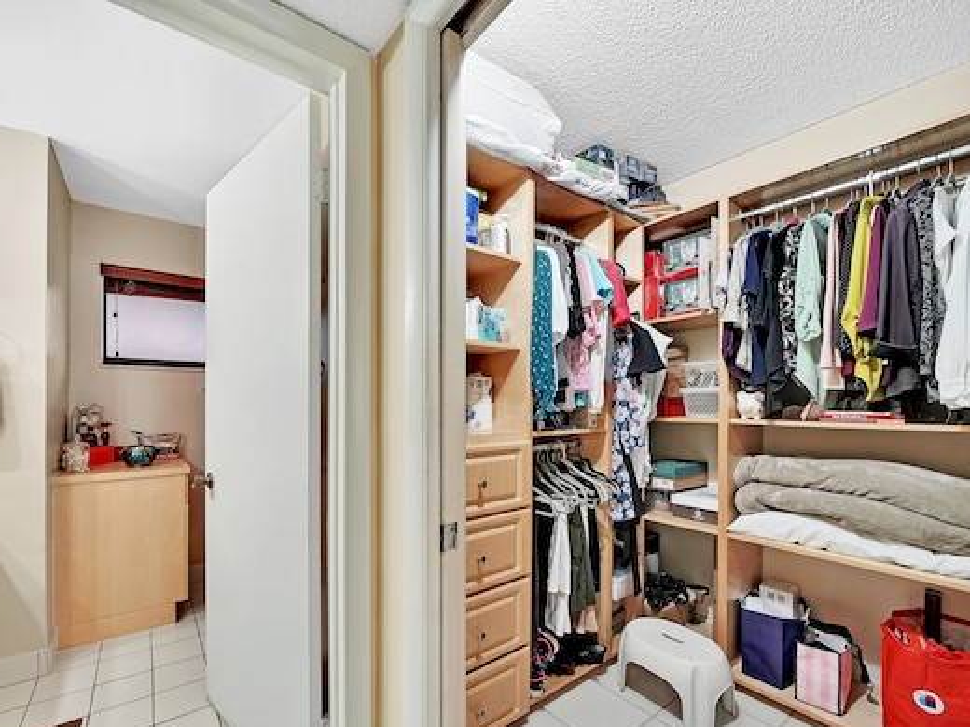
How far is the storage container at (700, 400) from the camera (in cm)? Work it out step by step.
Edge pixels: (683, 402), (719, 402)
True size ≈ 17.6 cm
Apparent size = 719 - 683 = 36 px
Focal length ≈ 450 px
Distance = focal length × true size / apparent size = 450 × 17.6 / 36 = 220.0 cm
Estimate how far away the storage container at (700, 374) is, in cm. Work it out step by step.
Edge pixels: (683, 374), (718, 374)
True size ≈ 17.4 cm
Apparent size = 718 - 683 = 35 px
Distance = focal length × true size / apparent size = 450 × 17.4 / 35 = 223.7 cm
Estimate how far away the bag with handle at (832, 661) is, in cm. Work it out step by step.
Edge pixels: (831, 623), (831, 714)
True size ≈ 35.5 cm
Apparent size = 714 - 623 = 91 px
Distance = focal length × true size / apparent size = 450 × 35.5 / 91 = 175.5 cm
